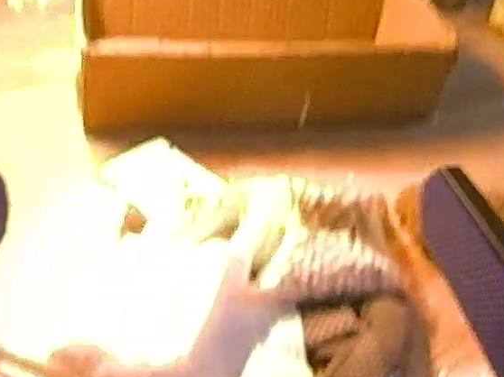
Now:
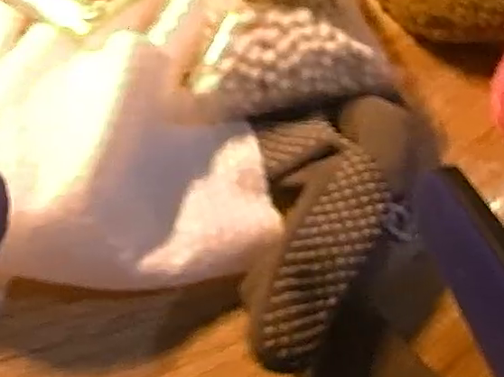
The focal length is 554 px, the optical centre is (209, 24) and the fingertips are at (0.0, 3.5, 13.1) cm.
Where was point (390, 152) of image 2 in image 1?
[393, 337]
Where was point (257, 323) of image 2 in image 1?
out of view
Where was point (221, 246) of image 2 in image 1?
out of view
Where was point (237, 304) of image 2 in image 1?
out of view
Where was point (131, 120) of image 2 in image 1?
[214, 301]
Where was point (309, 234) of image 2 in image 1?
out of view
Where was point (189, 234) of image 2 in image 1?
out of view
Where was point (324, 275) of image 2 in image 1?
out of view
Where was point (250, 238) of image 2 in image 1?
out of view
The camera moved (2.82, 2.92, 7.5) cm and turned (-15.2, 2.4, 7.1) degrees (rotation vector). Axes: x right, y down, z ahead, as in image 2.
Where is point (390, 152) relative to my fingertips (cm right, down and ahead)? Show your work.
In image 1: (393, 337)
Lens distortion: too large to triangulate
Depth: about 15.8 cm
Right of the camera: about 5.5 cm
Down from the camera: about 3.9 cm
Offset = (right, down, depth) - fingertips = (5.5, 3.9, 15.8) - (0.0, 3.5, 13.1) = (5.5, 0.4, 2.7) cm
If I closed now, would that point be between the fingertips? no
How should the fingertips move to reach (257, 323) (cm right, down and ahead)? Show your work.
In image 1: out of view, so can't triangulate
Depth: about 11.4 cm
Right of the camera: about 1.1 cm
Down from the camera: about 6.9 cm
Offset = (right, down, depth) - fingertips = (1.1, 6.9, 11.4) - (0.0, 3.5, 13.1) = (1.1, 3.4, -1.7) cm
If I closed now, would that point be between the fingertips? no
